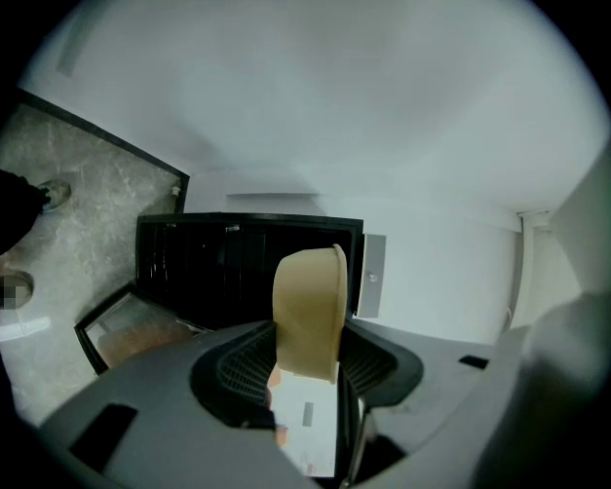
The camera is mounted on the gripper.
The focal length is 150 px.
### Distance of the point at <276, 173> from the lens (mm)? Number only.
715

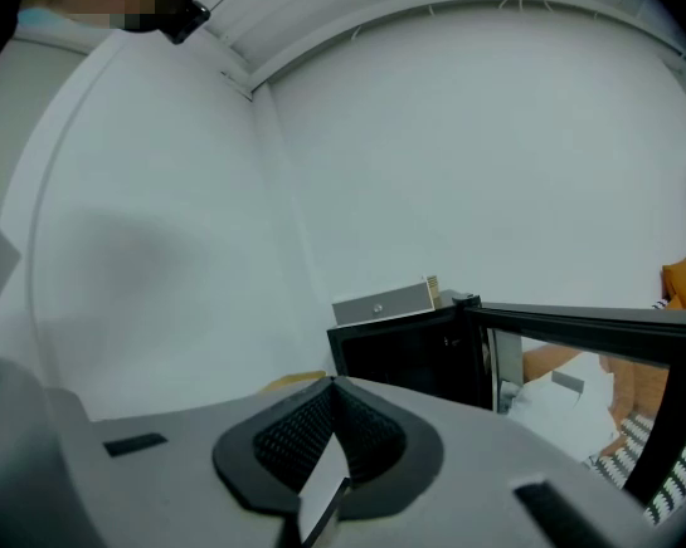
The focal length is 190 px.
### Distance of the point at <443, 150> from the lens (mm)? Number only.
685

